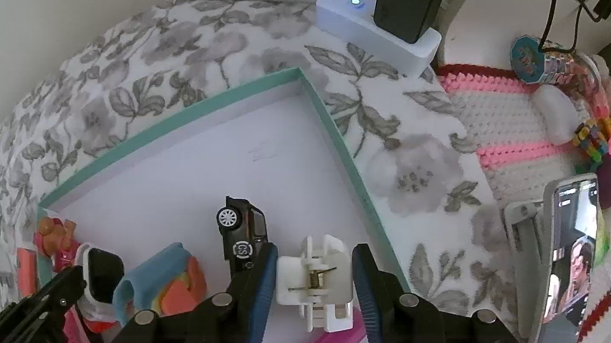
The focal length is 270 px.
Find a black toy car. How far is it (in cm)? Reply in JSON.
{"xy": [241, 223], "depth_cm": 14.1}
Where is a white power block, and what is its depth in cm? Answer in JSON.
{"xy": [344, 10], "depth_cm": 20.0}
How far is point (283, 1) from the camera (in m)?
0.25
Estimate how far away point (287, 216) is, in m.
0.17
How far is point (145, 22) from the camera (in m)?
0.26
